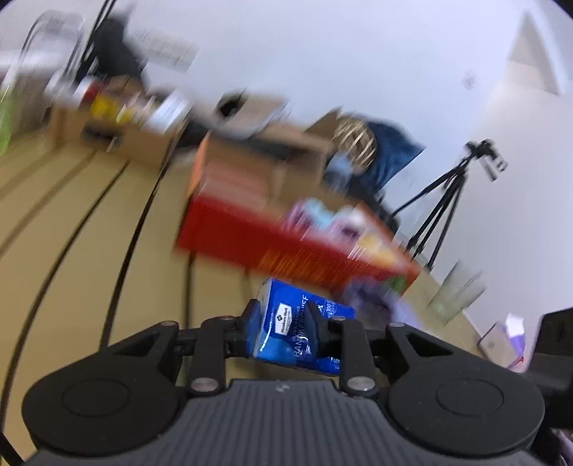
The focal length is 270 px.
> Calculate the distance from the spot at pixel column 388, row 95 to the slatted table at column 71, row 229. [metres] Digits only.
1.183
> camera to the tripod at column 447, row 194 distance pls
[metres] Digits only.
0.987
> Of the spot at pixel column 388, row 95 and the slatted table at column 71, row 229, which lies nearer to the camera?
slatted table at column 71, row 229
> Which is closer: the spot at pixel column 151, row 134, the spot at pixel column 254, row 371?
spot at pixel column 254, row 371
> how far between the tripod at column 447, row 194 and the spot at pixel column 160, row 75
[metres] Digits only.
1.230
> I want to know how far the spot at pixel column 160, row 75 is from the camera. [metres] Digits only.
0.732
